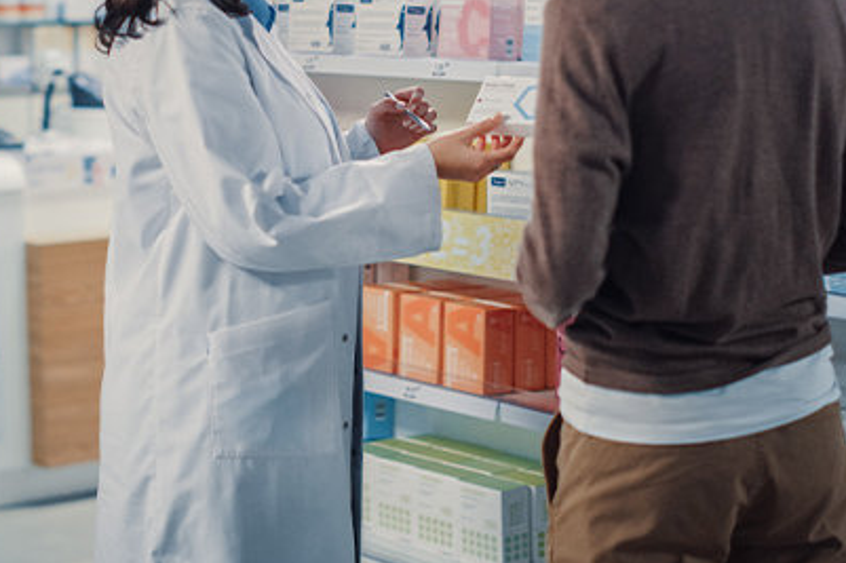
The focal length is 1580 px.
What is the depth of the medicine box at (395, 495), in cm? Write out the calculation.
Endpoints: (382, 443), (377, 541)
Actual size ≈ 21.9 cm
Size in the image = √((382 - 377)² + (541 - 443)²) = 98 px
Depth = focal length × actual size / size in the image = 1580 × 21.9 / 98 = 353.1 cm
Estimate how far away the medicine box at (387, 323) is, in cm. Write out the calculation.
Endpoints: (390, 284), (371, 371)
Actual size ≈ 19.3 cm
Size in the image = √((390 - 371)² + (371 - 284)²) = 89 px
Depth = focal length × actual size / size in the image = 1580 × 19.3 / 89 = 342.6 cm
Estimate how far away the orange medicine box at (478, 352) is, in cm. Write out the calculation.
Endpoints: (479, 298), (479, 395)
Actual size ≈ 19.6 cm
Size in the image = 395 - 298 = 97 px
Depth = focal length × actual size / size in the image = 1580 × 19.6 / 97 = 319.3 cm
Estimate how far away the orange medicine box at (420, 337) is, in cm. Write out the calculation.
Endpoints: (421, 290), (420, 382)
Actual size ≈ 19.4 cm
Size in the image = √((421 - 420)² + (382 - 290)²) = 92 px
Depth = focal length × actual size / size in the image = 1580 × 19.4 / 92 = 333.2 cm
